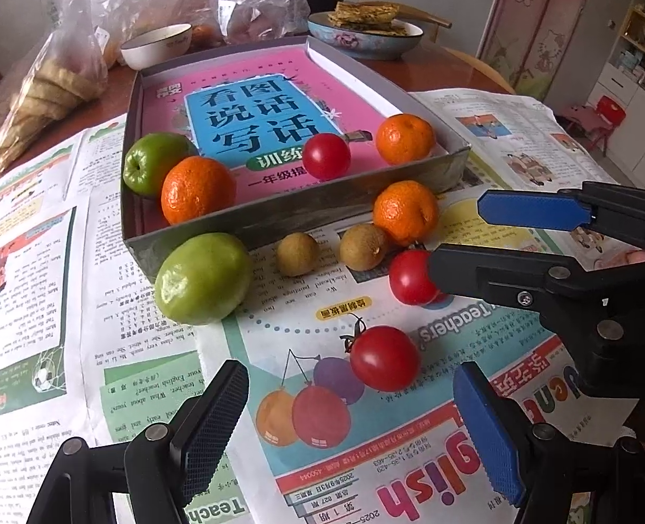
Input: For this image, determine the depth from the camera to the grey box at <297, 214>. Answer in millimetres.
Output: 179 mm from the camera.
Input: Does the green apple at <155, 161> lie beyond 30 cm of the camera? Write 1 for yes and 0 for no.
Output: 0
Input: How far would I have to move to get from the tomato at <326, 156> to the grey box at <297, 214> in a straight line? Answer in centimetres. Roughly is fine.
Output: approx 4 cm
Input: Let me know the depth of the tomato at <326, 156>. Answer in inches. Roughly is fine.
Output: The camera is 8 in from the tomato at <326, 156>.
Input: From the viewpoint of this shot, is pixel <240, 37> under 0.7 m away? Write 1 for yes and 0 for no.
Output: 1
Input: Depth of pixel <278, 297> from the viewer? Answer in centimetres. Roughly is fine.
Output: Close to 17 cm.
